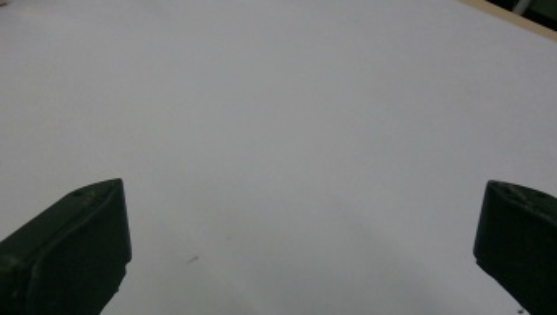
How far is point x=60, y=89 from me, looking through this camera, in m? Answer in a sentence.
From the viewpoint of this photo, point x=60, y=89 is 0.217 m away.
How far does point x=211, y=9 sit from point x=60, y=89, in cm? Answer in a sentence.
Measured point to point, point x=60, y=89 and point x=211, y=9 are 14.5 cm apart.
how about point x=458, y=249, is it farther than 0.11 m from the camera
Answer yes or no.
Yes.
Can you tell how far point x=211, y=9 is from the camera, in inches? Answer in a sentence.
The camera is separated from point x=211, y=9 by 12.1 in.
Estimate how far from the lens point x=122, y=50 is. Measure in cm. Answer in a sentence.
Seen from the camera, point x=122, y=50 lies at a depth of 25.2 cm.
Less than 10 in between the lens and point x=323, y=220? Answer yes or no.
Yes.
